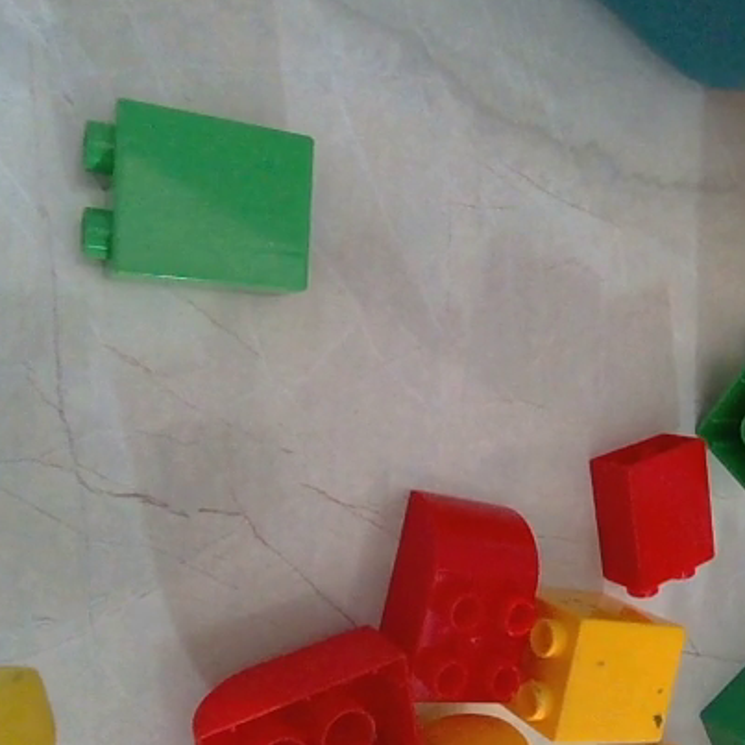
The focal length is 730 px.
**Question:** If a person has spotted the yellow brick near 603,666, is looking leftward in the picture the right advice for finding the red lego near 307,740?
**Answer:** Yes

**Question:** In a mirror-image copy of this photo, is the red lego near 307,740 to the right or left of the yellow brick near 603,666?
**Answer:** Right

